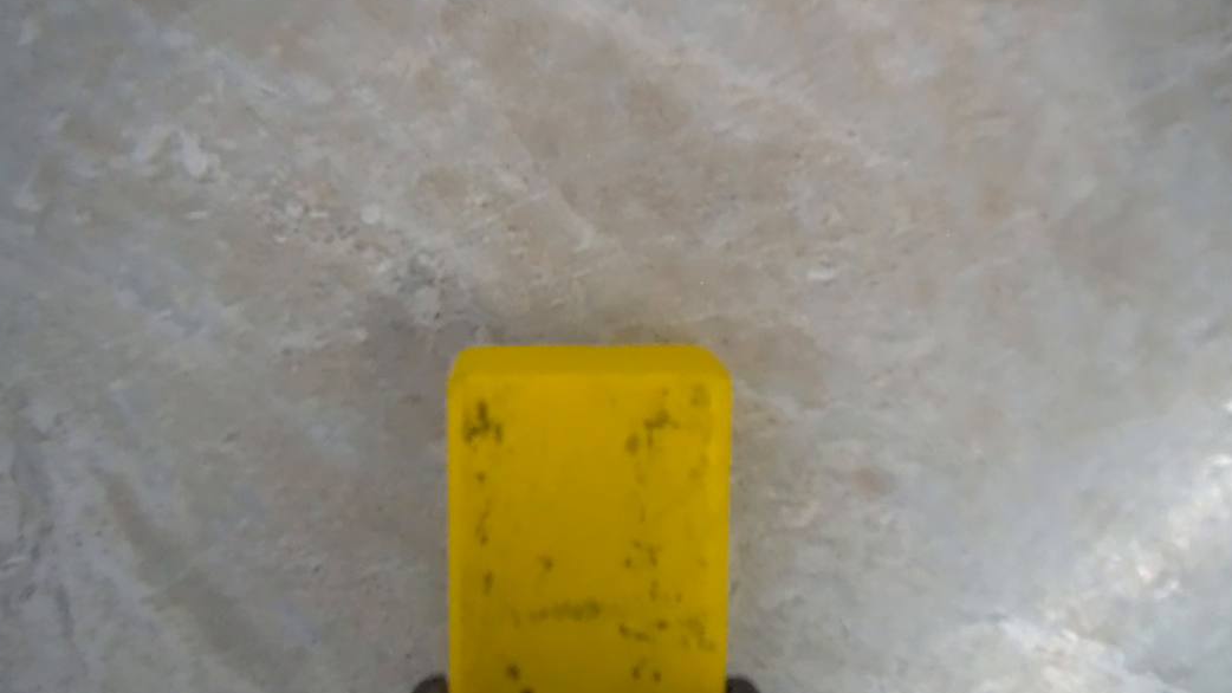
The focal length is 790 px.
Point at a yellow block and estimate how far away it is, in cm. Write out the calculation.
Position in the image: (585, 432)
Edges: (449, 651), (725, 651)
Size in the image = 725 − 449 = 276 px
True size ≈ 2.9 cm
Distance = focal length × true size ÷ size in the image = 790 × 2.9 ÷ 276 = 8.3 cm
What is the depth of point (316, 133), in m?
0.099
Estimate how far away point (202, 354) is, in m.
0.103
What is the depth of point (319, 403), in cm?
10.2
